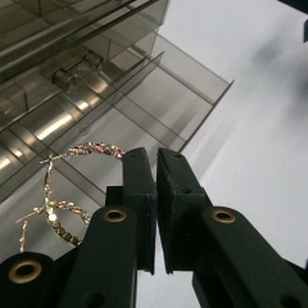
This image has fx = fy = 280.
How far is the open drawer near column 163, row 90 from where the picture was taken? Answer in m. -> 0.308 meters or so.
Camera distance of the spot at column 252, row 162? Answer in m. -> Around 0.282 meters.
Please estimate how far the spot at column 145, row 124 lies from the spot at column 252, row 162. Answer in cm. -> Around 11.0 centimeters, point to point.
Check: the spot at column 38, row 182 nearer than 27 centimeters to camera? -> yes
